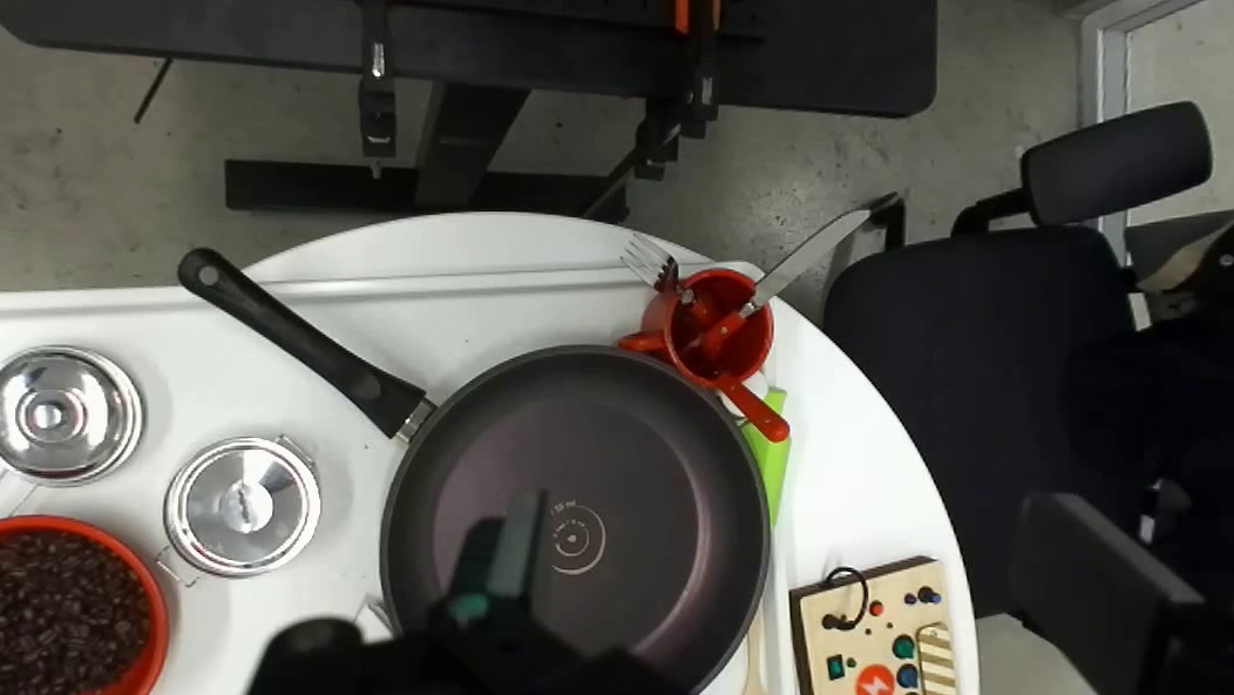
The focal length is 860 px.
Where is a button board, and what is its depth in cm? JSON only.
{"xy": [876, 646], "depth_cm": 76.2}
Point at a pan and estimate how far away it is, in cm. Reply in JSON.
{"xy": [618, 470], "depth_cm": 71.4}
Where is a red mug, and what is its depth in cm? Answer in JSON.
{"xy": [723, 328], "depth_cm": 68.3}
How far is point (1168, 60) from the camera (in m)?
1.75
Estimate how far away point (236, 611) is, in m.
0.66
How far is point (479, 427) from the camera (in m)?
0.68
